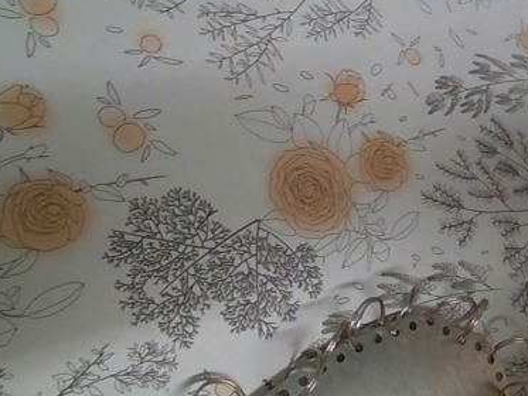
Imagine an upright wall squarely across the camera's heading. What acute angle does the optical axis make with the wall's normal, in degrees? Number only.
64
